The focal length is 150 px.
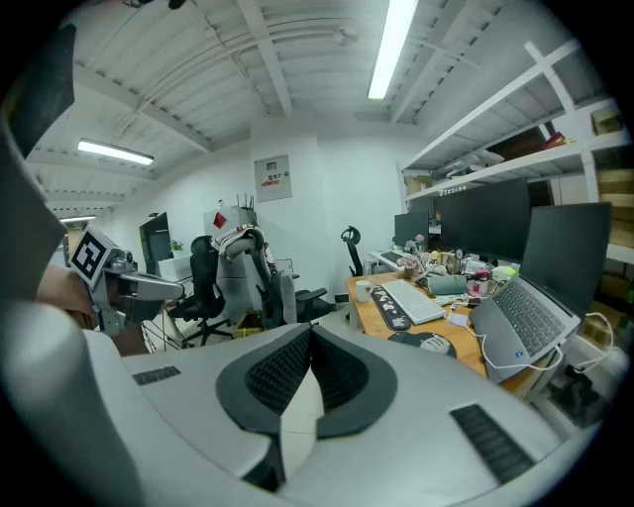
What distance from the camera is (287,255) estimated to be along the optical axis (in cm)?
193.2

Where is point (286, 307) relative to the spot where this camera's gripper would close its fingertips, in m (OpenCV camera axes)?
(-0.174, 0.332, 0.886)

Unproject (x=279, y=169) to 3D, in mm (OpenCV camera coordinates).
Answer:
(-425, -1060, 1762)

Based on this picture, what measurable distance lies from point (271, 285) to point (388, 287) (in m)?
0.76

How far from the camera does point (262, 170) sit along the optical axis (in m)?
1.78

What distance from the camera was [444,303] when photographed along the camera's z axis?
1.673 ft

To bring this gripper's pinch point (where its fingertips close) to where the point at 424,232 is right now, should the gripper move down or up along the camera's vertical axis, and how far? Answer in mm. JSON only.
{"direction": "up", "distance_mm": 230}

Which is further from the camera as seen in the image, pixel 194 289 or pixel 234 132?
pixel 234 132

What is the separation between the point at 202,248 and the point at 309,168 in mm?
1523

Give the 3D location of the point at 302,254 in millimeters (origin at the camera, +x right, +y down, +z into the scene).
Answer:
(-133, 39, 1919)

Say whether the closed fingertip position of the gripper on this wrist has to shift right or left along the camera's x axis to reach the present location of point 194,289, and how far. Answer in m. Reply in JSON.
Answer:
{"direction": "left", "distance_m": 1.106}

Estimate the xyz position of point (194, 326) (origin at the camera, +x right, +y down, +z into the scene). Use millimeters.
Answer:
(-1621, 1021, 1608)

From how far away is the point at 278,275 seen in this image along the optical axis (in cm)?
105.7

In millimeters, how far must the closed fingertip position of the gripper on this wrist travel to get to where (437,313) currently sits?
614

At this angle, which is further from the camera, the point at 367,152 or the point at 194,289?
the point at 367,152

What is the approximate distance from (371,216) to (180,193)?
3294mm

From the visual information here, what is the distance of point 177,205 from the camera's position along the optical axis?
2141 mm

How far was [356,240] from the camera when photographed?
1.34m

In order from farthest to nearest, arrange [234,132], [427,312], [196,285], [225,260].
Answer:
[234,132]
[225,260]
[196,285]
[427,312]

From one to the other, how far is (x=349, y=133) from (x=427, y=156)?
1136 mm

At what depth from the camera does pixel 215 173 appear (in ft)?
6.56

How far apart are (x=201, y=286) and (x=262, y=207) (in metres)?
1.18

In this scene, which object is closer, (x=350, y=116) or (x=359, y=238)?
(x=359, y=238)

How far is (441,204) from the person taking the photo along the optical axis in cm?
80.5

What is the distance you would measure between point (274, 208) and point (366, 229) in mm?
1257

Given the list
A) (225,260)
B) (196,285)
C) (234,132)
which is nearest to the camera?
(196,285)

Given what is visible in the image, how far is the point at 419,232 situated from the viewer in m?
1.22
